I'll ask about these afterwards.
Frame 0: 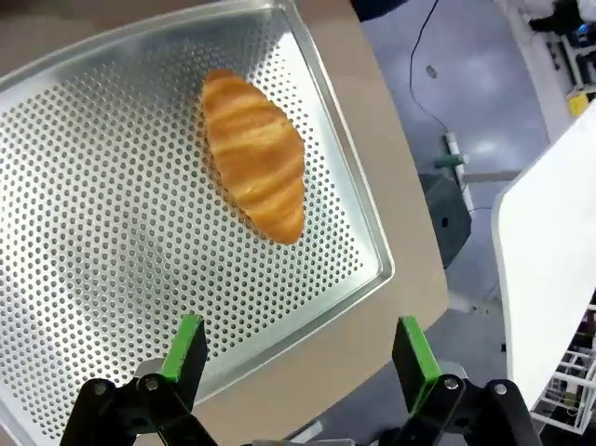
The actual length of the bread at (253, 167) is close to 13.9 cm.
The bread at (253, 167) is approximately 6.8 cm in width.
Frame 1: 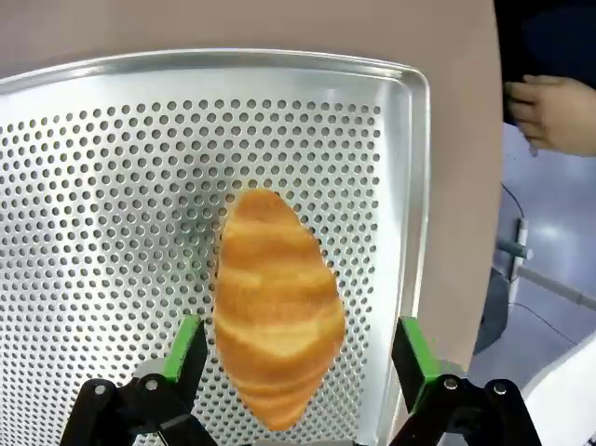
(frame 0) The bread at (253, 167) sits 22.9 cm from the camera.
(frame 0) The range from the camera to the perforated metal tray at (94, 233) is 21.9 cm.
